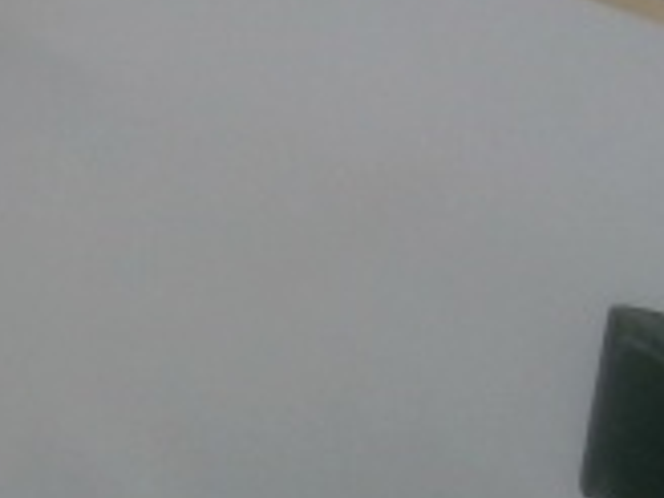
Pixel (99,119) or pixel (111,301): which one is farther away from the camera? Pixel (99,119)
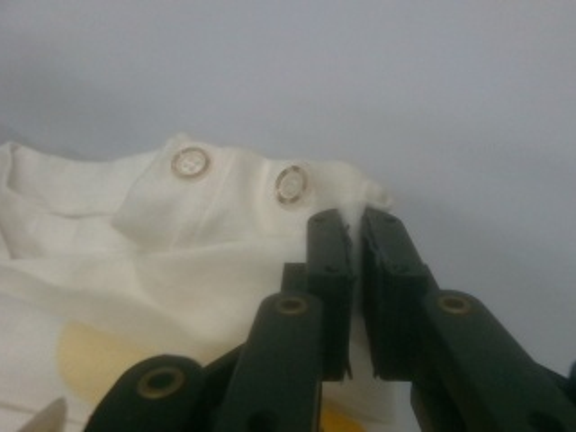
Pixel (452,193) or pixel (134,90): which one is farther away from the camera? Pixel (134,90)
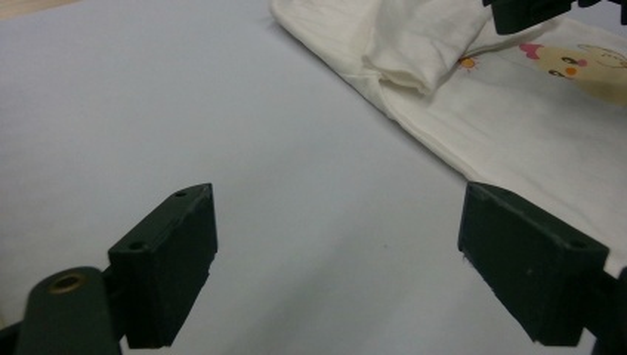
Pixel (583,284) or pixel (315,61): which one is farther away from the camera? Pixel (315,61)
